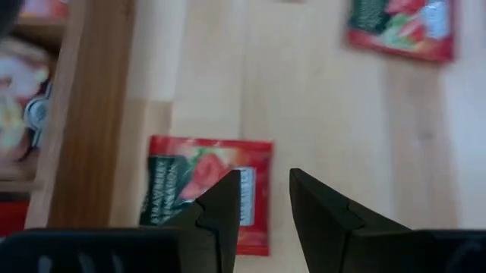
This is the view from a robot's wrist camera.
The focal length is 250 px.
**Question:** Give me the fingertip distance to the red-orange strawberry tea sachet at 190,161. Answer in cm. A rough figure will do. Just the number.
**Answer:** 5

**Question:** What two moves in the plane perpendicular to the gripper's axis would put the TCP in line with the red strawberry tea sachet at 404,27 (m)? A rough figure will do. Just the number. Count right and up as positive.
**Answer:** [0.10, 0.07]

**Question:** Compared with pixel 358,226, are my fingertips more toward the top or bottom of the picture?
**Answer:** top

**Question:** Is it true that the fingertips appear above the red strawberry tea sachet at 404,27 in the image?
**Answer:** no

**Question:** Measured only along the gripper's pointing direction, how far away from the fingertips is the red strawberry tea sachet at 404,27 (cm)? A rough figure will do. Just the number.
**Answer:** 8

